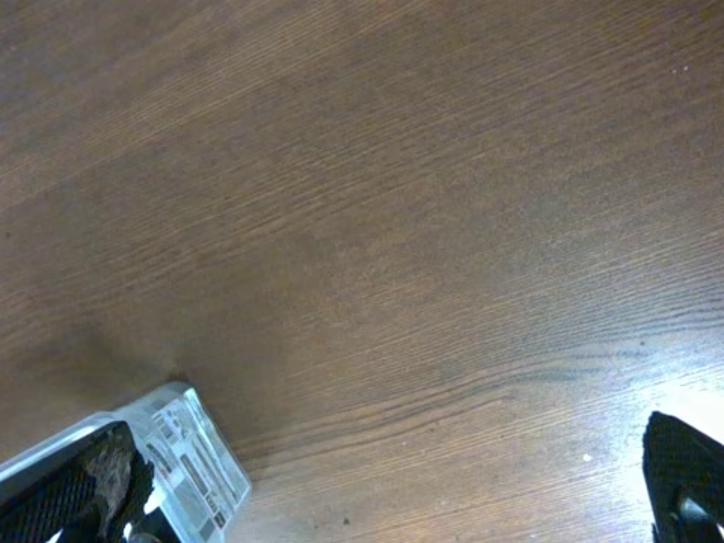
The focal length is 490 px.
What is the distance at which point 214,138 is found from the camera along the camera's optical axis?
1.180ft

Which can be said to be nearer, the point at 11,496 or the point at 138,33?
the point at 11,496

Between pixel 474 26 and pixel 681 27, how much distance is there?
0.13 metres

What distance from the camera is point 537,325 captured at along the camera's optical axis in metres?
0.34

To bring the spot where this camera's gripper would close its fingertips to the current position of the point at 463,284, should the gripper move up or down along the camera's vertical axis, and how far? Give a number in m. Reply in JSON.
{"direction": "up", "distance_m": 0.025}

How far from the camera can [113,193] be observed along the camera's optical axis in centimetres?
37.8

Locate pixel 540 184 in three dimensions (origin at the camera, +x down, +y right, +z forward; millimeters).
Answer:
(-59, 121, 329)

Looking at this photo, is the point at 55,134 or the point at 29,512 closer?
the point at 29,512

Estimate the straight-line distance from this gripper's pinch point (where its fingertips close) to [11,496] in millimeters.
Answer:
57

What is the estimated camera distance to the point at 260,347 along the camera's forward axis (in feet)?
1.23

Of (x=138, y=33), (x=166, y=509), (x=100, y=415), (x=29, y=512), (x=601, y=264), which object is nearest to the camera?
(x=29, y=512)

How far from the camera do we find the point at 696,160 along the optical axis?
312 millimetres

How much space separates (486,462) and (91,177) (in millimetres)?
370

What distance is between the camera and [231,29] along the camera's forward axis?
348 millimetres

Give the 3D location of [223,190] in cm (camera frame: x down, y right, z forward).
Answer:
(-6.0, -10.2, 36.3)

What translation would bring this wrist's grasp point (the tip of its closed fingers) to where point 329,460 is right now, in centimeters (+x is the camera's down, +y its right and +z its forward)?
(11.2, -2.6, 28.4)

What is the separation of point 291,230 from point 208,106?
4.27 inches

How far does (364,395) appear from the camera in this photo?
0.37 m

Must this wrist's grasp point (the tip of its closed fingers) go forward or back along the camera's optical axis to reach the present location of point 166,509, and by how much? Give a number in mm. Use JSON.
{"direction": "forward", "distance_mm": 200}

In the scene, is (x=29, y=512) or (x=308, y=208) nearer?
(x=29, y=512)

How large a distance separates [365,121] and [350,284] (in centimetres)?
11.6

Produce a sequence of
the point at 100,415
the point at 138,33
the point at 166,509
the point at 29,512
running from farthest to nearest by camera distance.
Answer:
the point at 100,415 → the point at 138,33 → the point at 166,509 → the point at 29,512

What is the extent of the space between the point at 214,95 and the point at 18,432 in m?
0.33

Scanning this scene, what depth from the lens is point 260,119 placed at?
353 millimetres

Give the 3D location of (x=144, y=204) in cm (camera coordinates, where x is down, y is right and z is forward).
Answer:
(-5.1, -16.6, 37.5)

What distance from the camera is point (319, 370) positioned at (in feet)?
1.21

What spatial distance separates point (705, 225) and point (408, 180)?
0.20m
